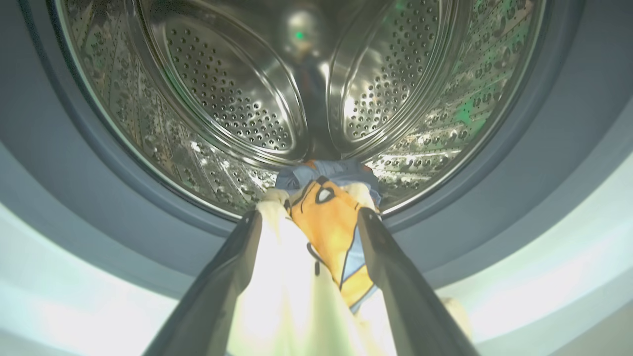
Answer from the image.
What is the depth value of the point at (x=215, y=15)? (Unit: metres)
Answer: 0.377 m
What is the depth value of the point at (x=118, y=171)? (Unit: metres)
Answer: 0.171 m
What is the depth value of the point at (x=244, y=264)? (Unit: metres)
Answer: 0.081 m
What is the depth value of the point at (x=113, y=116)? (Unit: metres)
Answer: 0.180 m
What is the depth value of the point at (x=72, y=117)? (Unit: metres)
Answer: 0.143 m
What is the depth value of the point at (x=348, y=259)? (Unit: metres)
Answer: 0.150 m
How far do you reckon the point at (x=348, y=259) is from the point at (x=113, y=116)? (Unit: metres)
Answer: 0.199 m
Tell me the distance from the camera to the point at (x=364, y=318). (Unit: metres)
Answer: 0.143 m
